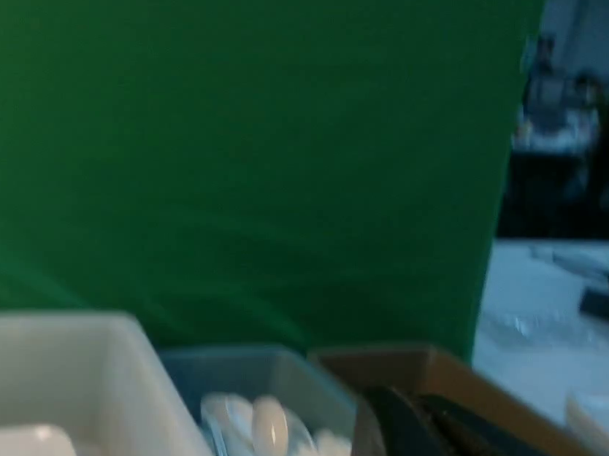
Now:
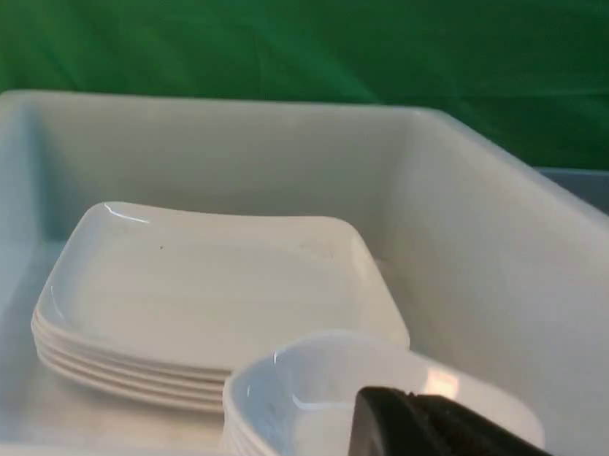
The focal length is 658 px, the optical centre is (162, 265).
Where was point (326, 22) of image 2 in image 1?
[38, 251]
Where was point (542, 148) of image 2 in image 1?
[213, 331]
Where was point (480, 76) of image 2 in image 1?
[163, 284]
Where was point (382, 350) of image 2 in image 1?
out of view
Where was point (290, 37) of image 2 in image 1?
[10, 263]
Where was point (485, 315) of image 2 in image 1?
out of view
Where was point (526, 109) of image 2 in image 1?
[198, 304]
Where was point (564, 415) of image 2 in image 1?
out of view
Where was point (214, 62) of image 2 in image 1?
out of view
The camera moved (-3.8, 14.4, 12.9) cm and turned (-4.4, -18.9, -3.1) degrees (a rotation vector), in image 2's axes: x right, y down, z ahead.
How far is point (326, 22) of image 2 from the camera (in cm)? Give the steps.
In image 1: (38, 251)
Lens distortion: small
With the camera's turn undone = (38, 251) rotated by (4.4, 18.9, 3.1) degrees = (259, 199)
Shift in y = 199 - 22 = 177 px
Pixels from centre = 199 - 265 = -66 px
Depth = (focal length * move down - pixels from centre * move ahead) / shift = (658 * 14.4 - (-66) * 12.9) / 177 = (9475.2 - (-851.4)) / 177 = 10326.6 / 177 = 58.3 cm
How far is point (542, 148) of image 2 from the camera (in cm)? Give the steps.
In image 1: (213, 331)
Lens distortion: small
With the camera's turn undone = (213, 331) rotated by (4.4, 18.9, 3.1) degrees = (442, 292)
Shift in y = 292 - 148 = 144 px
Pixels from centre = 292 - 265 = 27 px
Depth = (focal length * move down - pixels from centre * move ahead) / shift = (658 * 14.4 - 27 * 12.9) / 144 = (9475.2 - 348.3) / 144 = 9126.9 / 144 = 63.4 cm
